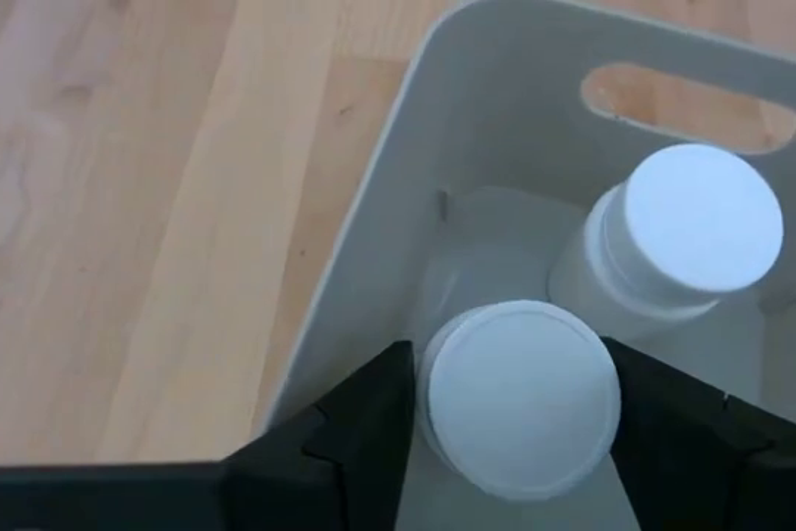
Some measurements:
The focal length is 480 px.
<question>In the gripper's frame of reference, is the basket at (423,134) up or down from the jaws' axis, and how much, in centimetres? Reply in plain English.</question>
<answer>The gripper's vertical error to the basket at (423,134), expressed in its own frame, is 4.6 centimetres up.</answer>
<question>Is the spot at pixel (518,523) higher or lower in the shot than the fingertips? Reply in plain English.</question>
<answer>The spot at pixel (518,523) is lower in the shot.</answer>
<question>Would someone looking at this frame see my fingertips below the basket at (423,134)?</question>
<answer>Yes.</answer>
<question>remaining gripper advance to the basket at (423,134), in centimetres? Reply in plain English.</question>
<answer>To be level with the basket at (423,134), the gripper must still advance 3.7 centimetres.</answer>
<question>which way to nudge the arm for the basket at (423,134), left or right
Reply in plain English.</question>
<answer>The lateral correction needed for the basket at (423,134) is to the left.</answer>
